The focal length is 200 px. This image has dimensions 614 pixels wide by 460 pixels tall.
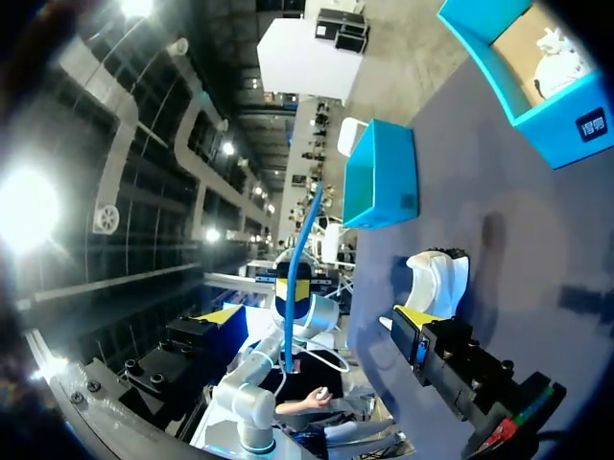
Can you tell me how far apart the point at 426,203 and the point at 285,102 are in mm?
7477

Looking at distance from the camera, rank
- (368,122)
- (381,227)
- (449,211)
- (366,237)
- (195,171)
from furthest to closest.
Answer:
(195,171) → (368,122) → (366,237) → (381,227) → (449,211)

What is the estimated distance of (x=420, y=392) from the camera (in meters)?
0.35

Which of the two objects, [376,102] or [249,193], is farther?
[249,193]

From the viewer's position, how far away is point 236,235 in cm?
738.7

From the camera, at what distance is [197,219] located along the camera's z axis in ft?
19.27

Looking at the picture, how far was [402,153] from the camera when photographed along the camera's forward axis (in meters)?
0.53

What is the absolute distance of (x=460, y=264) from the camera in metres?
0.32

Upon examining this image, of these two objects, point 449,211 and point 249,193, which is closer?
point 449,211

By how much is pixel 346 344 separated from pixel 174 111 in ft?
20.18

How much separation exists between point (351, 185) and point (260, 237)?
7.06 m

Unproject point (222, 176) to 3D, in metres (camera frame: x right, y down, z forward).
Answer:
(-3.679, -2.205, 6.707)

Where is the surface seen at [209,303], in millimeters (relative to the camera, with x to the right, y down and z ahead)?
(-4182, 2555, 6506)

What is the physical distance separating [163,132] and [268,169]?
4.54 metres

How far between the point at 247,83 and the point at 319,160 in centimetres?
394.9

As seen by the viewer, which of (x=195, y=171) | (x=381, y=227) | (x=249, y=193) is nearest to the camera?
(x=381, y=227)

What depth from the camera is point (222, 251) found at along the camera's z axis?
23.491ft

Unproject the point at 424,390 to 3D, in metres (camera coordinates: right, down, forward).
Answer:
(0.256, 0.382, 0.338)

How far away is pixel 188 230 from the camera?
5543 mm

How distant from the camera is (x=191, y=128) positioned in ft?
14.73

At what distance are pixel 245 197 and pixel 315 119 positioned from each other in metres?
4.03

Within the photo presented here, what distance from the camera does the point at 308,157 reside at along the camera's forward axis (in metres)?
6.92

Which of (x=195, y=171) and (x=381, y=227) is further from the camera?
(x=195, y=171)
